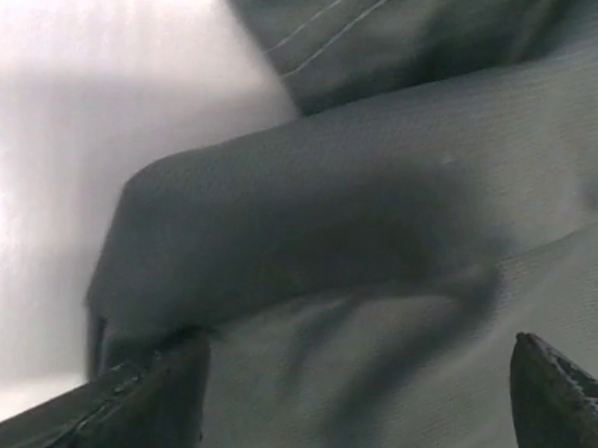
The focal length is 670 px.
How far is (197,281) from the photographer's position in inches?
5.38

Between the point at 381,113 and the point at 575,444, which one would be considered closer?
the point at 575,444

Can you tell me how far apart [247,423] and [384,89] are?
8.4 centimetres

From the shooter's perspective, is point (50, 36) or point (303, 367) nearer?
point (50, 36)

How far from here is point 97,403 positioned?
102 millimetres

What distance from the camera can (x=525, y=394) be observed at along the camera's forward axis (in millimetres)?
123

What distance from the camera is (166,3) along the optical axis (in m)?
0.124

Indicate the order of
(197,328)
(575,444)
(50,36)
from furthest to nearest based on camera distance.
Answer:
(197,328) > (50,36) > (575,444)

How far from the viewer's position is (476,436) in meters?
0.175

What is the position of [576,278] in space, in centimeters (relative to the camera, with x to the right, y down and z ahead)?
(7.1, 1.4, 16.3)

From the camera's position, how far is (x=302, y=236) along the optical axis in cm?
13.8

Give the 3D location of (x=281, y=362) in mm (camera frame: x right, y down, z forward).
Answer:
(-3, 32, 155)

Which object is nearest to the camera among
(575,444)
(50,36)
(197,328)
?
(575,444)

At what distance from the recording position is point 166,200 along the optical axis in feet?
0.429

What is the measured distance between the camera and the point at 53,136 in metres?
0.130

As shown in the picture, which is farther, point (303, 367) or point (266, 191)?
point (303, 367)

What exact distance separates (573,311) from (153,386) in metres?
0.108

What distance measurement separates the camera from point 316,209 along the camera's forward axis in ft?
0.444

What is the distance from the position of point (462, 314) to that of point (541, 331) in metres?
0.025

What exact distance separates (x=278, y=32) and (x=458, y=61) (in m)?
0.038

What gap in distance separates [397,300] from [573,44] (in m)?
0.068

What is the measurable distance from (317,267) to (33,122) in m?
0.060

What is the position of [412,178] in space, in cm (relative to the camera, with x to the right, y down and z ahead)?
(2.4, -0.9, 13.5)
